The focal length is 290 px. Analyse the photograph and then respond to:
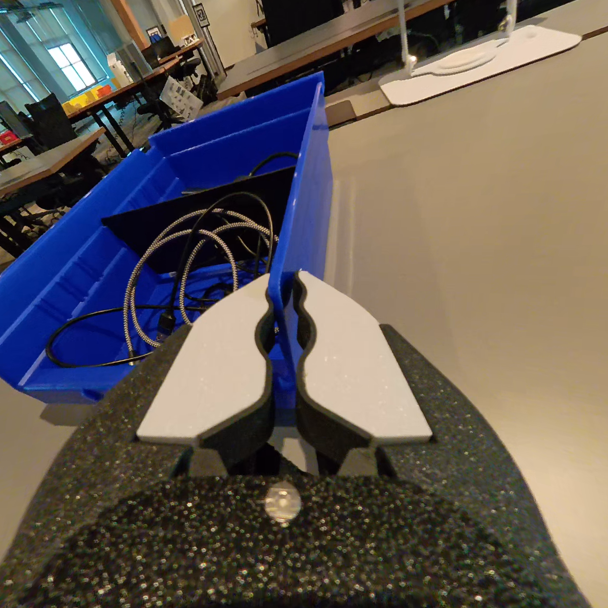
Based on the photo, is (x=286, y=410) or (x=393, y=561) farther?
(x=286, y=410)

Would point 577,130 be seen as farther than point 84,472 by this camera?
Yes

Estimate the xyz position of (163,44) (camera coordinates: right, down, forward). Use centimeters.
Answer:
(-216.5, -398.5, 437.5)

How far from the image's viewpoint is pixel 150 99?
3.473m

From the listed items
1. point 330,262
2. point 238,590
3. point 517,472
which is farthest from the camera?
point 330,262

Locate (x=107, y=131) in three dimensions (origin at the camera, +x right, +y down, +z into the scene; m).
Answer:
(-2.690, -2.353, 3.842)

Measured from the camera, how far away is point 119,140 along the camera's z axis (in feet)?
14.889

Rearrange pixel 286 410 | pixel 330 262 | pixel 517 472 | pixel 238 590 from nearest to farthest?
1. pixel 238 590
2. pixel 517 472
3. pixel 286 410
4. pixel 330 262

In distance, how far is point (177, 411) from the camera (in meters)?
0.067

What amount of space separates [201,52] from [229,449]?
21.079 feet

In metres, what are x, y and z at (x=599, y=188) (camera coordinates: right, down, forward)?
(0.211, -0.083, 0.225)

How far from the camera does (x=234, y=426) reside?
0.215 feet

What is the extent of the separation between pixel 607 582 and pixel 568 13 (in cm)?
69.3

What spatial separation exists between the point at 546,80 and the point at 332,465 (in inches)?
18.45

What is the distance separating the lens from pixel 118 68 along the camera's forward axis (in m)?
3.251

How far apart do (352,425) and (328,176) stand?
0.896 feet

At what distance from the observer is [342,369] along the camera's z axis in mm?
82

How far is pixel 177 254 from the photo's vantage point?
0.278m

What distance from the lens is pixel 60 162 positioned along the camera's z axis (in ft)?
5.643

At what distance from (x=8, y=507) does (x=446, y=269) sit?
34.6cm

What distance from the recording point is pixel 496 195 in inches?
9.90

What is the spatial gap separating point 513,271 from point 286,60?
1.682m

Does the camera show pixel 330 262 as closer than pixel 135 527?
No
